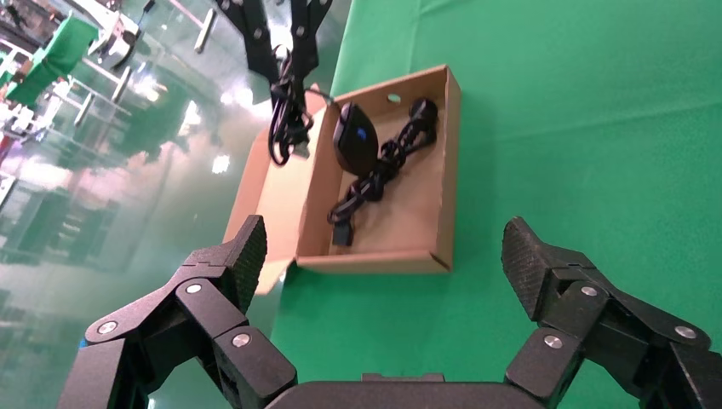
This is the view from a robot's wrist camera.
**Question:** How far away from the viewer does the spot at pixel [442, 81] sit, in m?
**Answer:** 0.456

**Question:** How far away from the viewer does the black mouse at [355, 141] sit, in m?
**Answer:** 0.427

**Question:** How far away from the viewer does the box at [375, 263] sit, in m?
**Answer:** 0.406

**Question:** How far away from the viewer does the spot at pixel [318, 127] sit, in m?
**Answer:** 0.543

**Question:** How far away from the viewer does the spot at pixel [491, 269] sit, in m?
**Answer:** 0.371

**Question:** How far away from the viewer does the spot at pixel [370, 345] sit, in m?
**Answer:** 0.411

